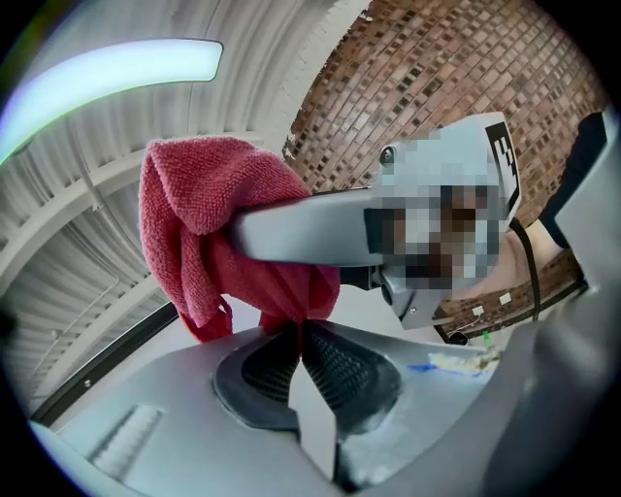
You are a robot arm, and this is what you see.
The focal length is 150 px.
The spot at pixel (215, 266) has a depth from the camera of 102 mm.
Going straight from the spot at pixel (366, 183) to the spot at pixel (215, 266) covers 816 mm.
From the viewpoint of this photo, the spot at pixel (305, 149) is 784 mm away.
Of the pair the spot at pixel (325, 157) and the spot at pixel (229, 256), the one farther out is the spot at pixel (325, 157).
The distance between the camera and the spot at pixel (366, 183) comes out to 737 mm.
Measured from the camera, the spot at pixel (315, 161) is 801 mm away.
